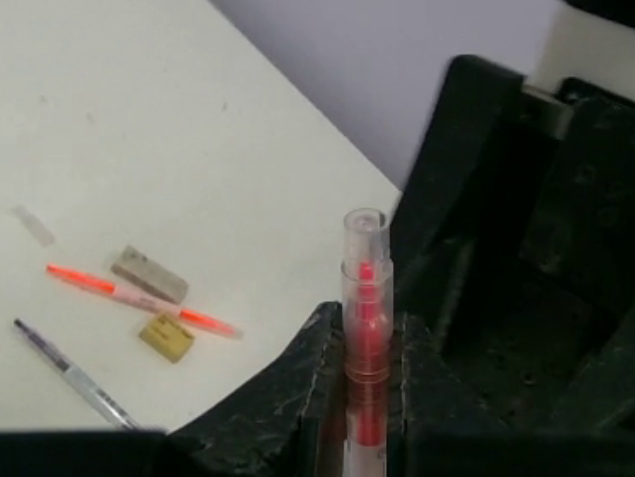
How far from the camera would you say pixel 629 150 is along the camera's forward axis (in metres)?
0.16

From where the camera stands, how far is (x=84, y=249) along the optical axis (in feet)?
1.63

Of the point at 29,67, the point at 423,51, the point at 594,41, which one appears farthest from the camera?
the point at 423,51

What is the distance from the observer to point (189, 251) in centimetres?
55.0

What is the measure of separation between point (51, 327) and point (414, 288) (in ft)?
1.11

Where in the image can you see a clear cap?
(363,348)

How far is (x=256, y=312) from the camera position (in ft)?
1.79

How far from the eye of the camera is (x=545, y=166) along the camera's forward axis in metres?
0.18

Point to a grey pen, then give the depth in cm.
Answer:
(75, 375), 43.6 cm

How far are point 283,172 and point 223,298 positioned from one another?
18.2 cm

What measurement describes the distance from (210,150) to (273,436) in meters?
0.58

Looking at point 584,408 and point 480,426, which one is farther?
point 584,408

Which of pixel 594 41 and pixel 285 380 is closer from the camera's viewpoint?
pixel 285 380

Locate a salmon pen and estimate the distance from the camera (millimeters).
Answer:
[128, 293], 490 millimeters

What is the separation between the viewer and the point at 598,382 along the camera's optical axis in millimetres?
146

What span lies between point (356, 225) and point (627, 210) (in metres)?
0.08

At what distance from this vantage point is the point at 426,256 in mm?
173

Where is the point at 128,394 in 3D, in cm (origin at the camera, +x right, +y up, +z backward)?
(-12.1, -10.1, -44.8)

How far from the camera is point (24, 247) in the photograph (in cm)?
47.4

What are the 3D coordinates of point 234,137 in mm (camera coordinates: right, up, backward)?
(-80, 98, -669)
